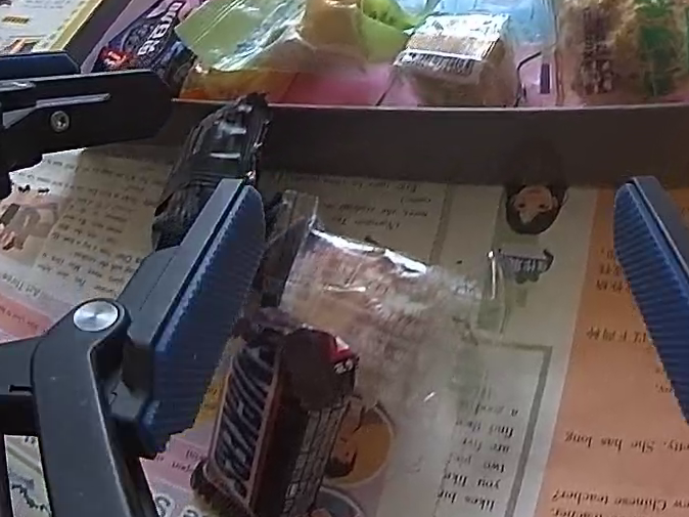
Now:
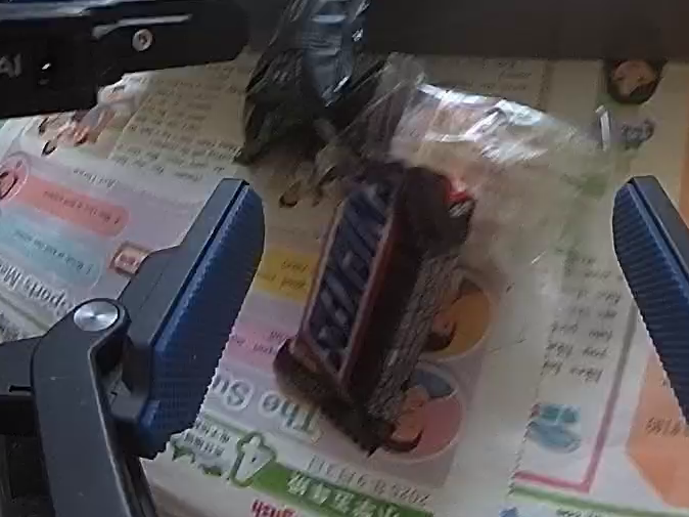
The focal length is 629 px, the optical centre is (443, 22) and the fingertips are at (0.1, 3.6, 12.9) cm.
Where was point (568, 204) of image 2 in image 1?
[455, 352]
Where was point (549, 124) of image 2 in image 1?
[435, 276]
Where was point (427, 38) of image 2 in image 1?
[328, 163]
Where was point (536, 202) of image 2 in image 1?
[424, 349]
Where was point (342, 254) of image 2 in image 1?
[236, 402]
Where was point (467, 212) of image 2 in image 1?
[350, 369]
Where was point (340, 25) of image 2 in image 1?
[237, 160]
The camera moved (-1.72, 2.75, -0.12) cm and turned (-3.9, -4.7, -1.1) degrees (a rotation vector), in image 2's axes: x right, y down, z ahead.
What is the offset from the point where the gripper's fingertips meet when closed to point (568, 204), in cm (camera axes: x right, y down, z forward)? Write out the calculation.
Same point in image 1: (455, 352)
Lens distortion: too large to triangulate
Depth: about 14.6 cm
Right of the camera: about 3.0 cm
Down from the camera: about 4.4 cm
Offset = (right, down, depth) - fingertips = (3.0, 4.4, 14.6) - (0.1, 3.6, 12.9) = (2.9, 0.8, 1.7) cm
Would closing now pinch that exact spot? maybe
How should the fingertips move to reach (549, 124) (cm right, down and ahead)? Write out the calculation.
Same point in image 1: (435, 276)
Lens distortion: too large to triangulate
Depth: about 15.1 cm
Right of the camera = (x - centre x) * depth / focal length = (549 - 443) * 15.1 / 629 = 2.5 cm
Down from the camera = (y - centre y) * depth / focal length = (124 - 22) * 15.1 / 629 = 2.4 cm
Offset = (right, down, depth) - fingertips = (2.5, 2.4, 15.1) - (0.1, 3.6, 12.9) = (2.4, -1.2, 2.2) cm
Would closing now pinch that exact spot? no
